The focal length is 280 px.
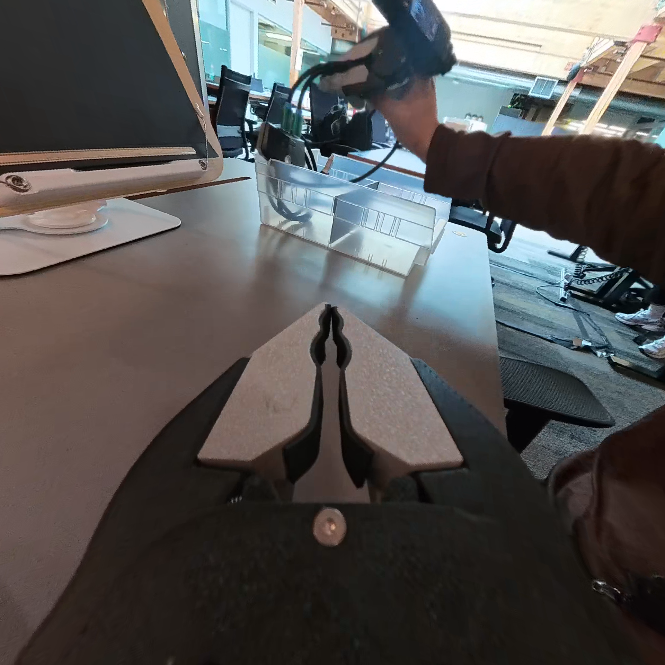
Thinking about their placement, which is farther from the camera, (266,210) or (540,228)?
(266,210)

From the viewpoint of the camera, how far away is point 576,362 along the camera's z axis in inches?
66.69

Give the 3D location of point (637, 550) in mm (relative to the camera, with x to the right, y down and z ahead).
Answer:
(225, 160, 205)

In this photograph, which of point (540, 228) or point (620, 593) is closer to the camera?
point (620, 593)

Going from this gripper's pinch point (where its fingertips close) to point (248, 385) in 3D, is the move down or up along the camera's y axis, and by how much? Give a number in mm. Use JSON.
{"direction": "down", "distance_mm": 31}

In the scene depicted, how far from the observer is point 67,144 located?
0.234 meters

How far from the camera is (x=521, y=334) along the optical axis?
183.3 centimetres

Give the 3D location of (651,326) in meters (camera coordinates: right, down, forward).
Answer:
(2.449, -0.047, 2.143)

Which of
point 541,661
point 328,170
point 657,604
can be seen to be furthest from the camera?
point 328,170

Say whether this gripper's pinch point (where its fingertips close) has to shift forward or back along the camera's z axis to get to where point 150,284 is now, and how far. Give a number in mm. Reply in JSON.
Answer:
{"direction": "forward", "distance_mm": 139}

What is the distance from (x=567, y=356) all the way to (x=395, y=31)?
203.4 cm

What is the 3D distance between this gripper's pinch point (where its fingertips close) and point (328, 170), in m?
0.518

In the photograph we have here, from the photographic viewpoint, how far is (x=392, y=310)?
13.34 inches

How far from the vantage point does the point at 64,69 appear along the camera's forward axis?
0.783ft

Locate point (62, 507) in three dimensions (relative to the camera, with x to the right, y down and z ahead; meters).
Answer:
(-0.135, 0.087, 0.139)

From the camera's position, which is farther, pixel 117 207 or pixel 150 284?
pixel 117 207

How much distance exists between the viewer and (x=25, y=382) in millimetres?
186

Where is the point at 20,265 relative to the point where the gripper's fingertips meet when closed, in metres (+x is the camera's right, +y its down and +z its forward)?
(-0.303, -0.050, 0.119)

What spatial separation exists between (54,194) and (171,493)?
28.9cm

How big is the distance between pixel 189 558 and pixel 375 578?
3.0cm

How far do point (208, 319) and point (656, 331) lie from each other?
3.093 m

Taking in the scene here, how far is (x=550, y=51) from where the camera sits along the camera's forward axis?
4.896m

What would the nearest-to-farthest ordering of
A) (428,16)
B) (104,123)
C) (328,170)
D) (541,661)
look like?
1. (541,661)
2. (104,123)
3. (428,16)
4. (328,170)

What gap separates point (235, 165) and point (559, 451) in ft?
5.233

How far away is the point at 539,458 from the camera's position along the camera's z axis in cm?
111.9

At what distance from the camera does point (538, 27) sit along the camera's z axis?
4.709 metres

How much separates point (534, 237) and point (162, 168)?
4.762 m
